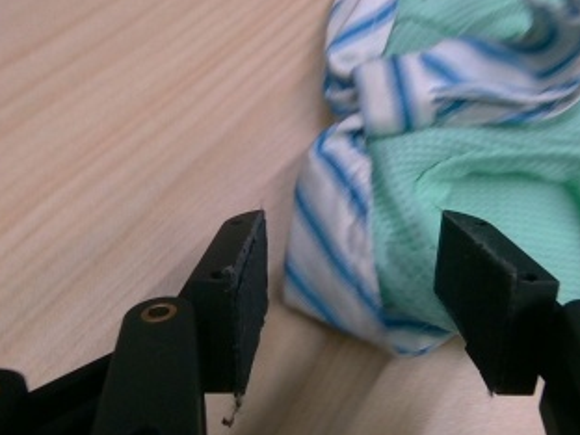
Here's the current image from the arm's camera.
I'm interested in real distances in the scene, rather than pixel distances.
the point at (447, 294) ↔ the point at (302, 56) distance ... 10.7 centimetres.
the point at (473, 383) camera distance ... 11.0 centimetres.
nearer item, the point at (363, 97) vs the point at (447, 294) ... The point at (447, 294).
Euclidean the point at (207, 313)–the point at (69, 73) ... 12.2 centimetres.
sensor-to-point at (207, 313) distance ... 7.1 centimetres.
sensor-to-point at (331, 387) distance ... 10.9 centimetres.
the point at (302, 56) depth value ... 15.4 centimetres.
